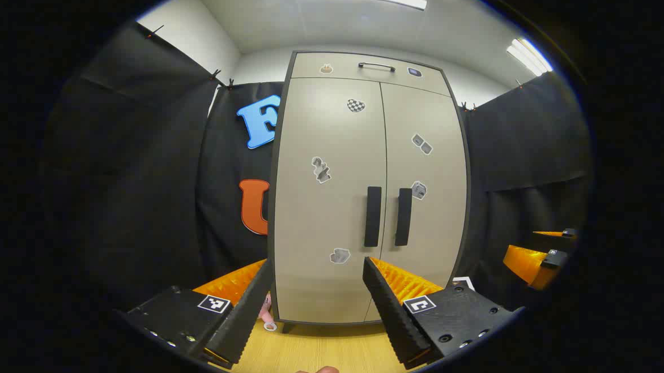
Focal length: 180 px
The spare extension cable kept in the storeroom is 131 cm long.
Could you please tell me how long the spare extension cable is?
131 cm
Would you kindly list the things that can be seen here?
There is a cabinet with stickers, a blue letter, an orange-red letter, black curtains, ceiling lights, a wood-look surface and gripper fingers.
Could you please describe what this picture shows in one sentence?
A wide-angle view past a gripper's orange and black fingers shows a pale cabinet with dark handles, standing in front of black curtains.
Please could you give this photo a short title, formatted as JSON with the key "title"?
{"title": "Stickered Cabinet Before a Gripper"}
Out of point (411, 205) and point (189, 179), which one is the farther away? Format: JSON
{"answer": "point (189, 179)"}
How far from the handles seen at (372, 216) is point (348, 124) (cm)? Roughly is fine. Format: JSON
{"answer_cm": 24}
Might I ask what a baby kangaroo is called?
A joey
